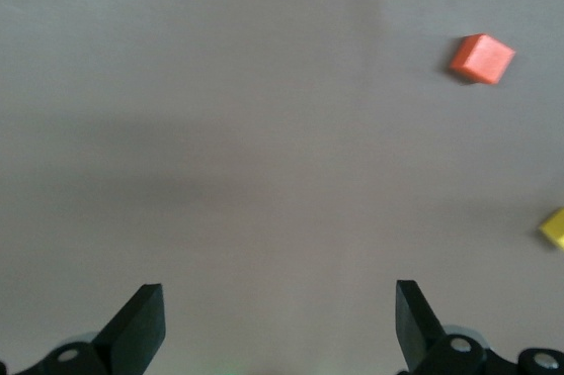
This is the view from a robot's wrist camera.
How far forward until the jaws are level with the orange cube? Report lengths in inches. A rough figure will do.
~14 inches

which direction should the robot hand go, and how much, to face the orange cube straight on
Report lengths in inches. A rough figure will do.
Right 9 inches; up 5 inches

